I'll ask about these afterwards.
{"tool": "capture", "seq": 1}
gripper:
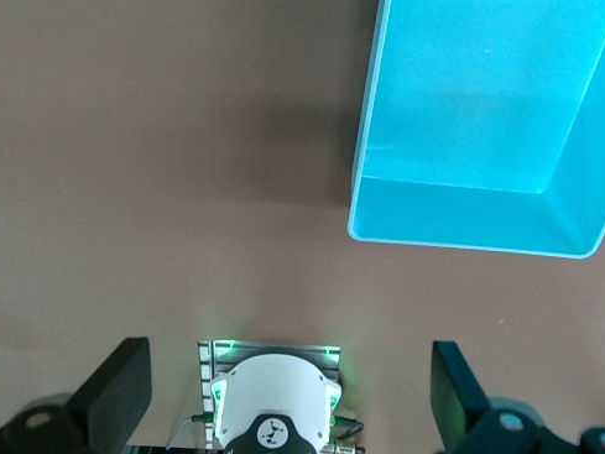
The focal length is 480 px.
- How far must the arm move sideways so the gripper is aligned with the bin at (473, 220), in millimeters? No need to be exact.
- right 161 millimetres
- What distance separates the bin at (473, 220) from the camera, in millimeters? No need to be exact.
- approx. 482 millimetres
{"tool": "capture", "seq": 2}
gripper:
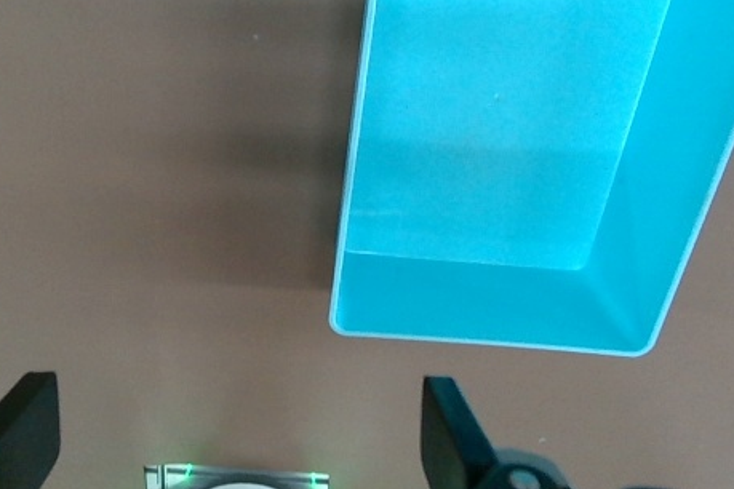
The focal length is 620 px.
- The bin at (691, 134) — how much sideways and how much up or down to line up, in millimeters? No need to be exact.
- right 287 millimetres, up 52 millimetres
